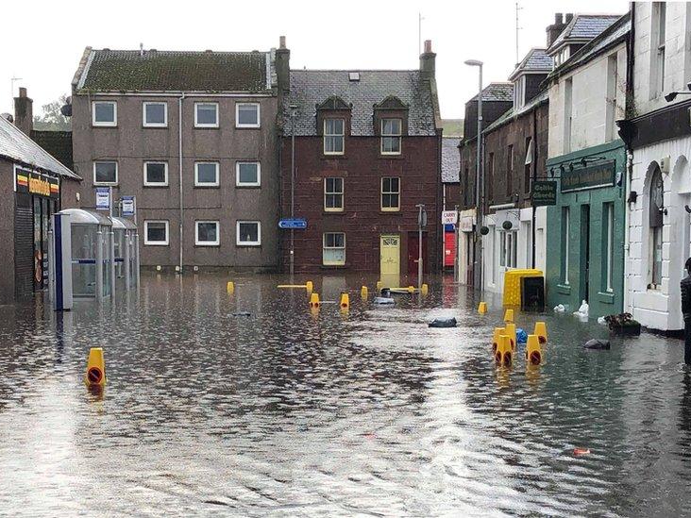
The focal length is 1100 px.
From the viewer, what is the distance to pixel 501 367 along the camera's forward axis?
52.4 feet

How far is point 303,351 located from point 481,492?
10378mm

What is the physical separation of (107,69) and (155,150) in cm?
554

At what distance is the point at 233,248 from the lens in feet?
197

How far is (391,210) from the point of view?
6086 centimetres

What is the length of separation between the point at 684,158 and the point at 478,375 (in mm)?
8575

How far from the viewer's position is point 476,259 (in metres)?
41.4

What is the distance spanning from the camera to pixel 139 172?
196 feet

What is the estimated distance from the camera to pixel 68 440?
32.9 ft

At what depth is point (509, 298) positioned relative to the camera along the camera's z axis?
105 ft

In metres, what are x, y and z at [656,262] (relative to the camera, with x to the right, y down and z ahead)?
(6.49, 0.08, 23.19)

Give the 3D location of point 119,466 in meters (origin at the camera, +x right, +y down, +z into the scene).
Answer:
(-1.83, 1.68, 8.85)

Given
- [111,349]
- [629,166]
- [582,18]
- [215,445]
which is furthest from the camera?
[582,18]

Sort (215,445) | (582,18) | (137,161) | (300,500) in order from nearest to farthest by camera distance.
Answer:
(300,500), (215,445), (582,18), (137,161)

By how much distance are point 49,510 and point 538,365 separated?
33.1 ft

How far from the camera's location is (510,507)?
297 inches

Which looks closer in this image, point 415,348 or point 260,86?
point 415,348

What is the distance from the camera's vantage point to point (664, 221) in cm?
2220

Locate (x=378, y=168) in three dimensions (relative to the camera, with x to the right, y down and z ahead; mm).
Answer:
(1788, -4987, 60591)

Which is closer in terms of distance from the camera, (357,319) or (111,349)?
(111,349)

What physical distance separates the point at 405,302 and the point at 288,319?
809cm

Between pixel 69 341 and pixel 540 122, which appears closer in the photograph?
pixel 69 341

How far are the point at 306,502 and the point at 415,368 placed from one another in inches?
326
